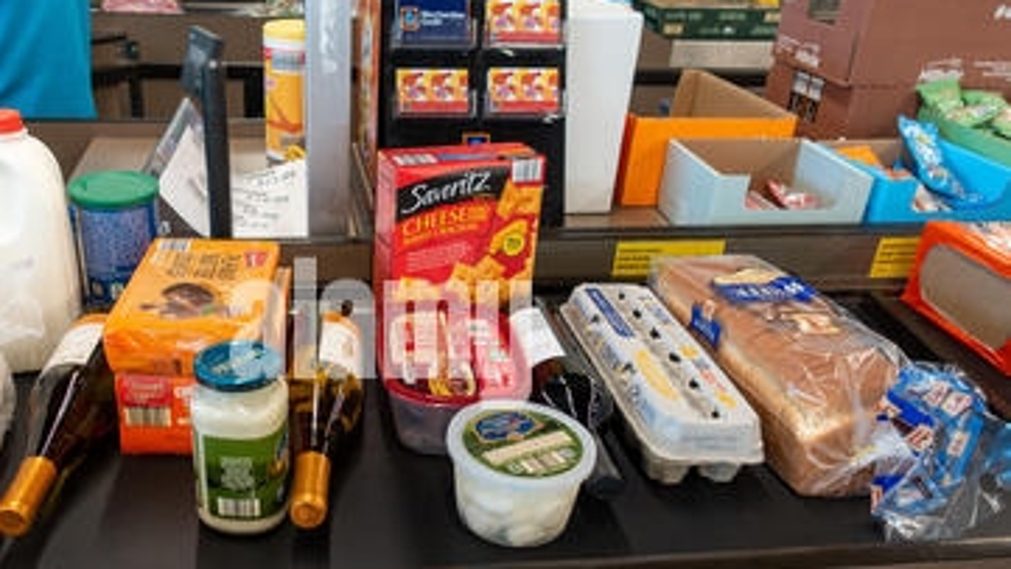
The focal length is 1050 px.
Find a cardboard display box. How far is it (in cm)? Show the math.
Pixel: (597, 96)
Opposite edges: (589, 211), (606, 1)
Span in the image = √((606 - 589)² + (211 - 1)²) = 211 px
True span ≈ 26.4 cm
Distance = focal length × true span / span in the image = 1050 × 26.4 / 211 = 131.4 cm
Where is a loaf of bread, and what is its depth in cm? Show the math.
Pixel: (788, 365)
Opposite edges: (698, 259), (872, 475)
Span in the image = √((872 - 698)² + (475 - 259)²) = 277 px
True span ≈ 26.7 cm
Distance = focal length × true span / span in the image = 1050 × 26.7 / 277 = 101.2 cm
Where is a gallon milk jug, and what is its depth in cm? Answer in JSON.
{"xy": [21, 228], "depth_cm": 99.4}
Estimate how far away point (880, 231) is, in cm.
128.1
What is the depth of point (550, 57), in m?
1.22
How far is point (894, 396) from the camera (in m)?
0.99
